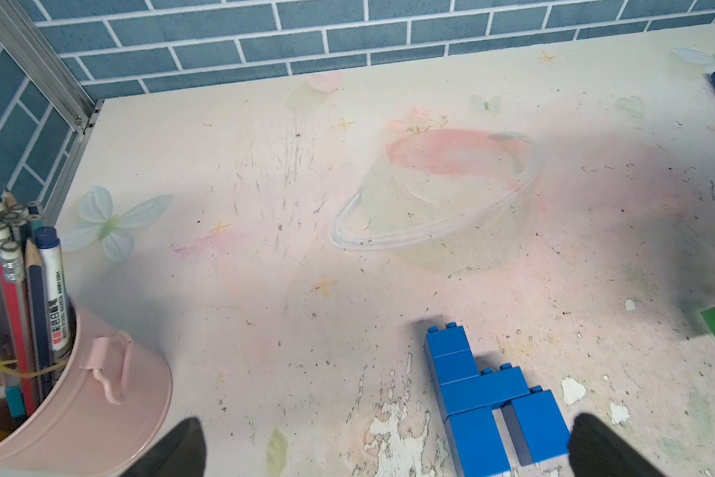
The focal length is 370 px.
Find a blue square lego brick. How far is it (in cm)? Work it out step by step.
Location: (477, 449)
Edge pixels: (451, 452), (500, 438)
Span in pixels = sqrt((500 - 451)^2 + (452 - 438)^2) = 51 px
Real span ≈ 3.6 cm
Distance = focal length * real span / span in pixels = 370 * 3.6 / 51 = 26.1 cm
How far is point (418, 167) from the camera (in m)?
0.436
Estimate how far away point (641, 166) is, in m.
0.430
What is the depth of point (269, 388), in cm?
30.8
